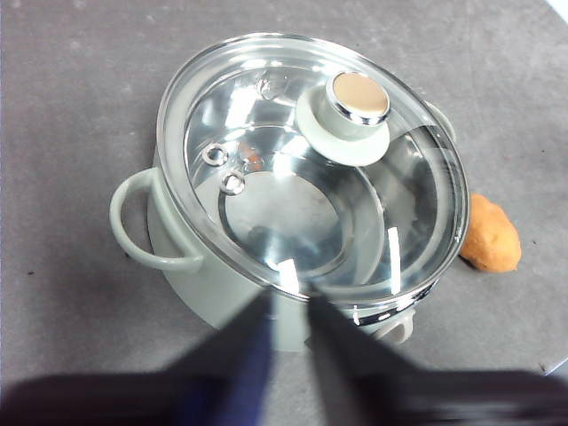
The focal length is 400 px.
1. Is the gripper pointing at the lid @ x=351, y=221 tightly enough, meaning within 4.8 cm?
no
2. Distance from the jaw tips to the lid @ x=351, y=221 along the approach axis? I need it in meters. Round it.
0.26 m
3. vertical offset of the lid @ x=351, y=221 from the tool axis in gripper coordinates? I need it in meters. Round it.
0.08 m down
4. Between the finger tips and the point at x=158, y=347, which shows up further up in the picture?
the finger tips
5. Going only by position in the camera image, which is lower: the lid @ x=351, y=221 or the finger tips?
the finger tips
